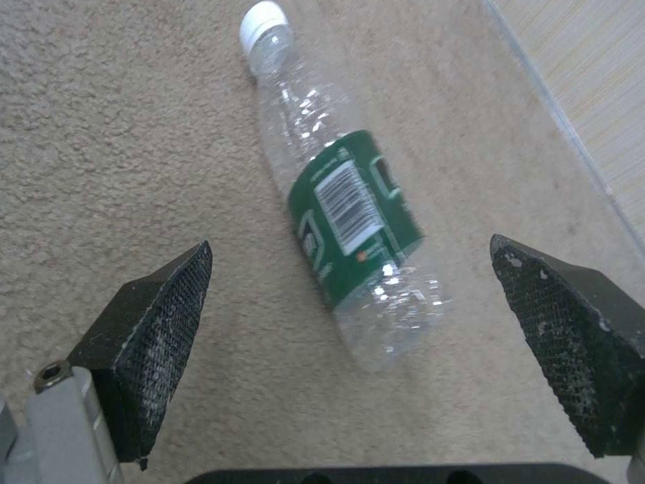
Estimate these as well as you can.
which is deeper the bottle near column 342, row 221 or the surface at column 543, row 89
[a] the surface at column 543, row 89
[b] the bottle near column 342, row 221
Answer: a
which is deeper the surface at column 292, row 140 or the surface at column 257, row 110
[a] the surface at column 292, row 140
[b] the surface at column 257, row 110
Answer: b
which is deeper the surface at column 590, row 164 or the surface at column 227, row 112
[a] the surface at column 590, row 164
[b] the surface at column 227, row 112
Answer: a
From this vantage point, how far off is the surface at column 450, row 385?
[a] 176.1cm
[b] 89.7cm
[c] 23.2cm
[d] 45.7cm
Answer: c
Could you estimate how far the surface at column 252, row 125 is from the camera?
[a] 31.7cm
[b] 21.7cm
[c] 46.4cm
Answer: b
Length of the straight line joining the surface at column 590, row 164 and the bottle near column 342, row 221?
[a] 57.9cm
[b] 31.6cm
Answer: a
